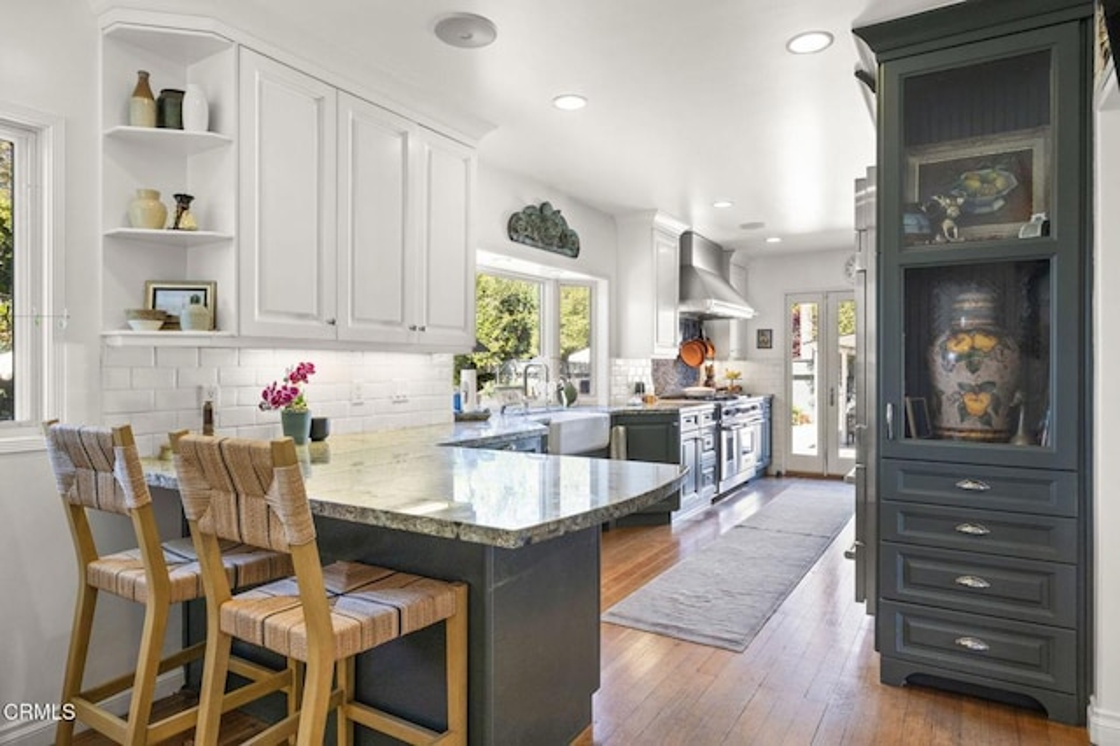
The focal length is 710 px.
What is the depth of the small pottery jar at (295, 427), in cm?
283.5
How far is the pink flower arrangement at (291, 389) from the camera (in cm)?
286.3
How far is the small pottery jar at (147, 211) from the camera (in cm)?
248.4
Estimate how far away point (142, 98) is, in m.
2.490
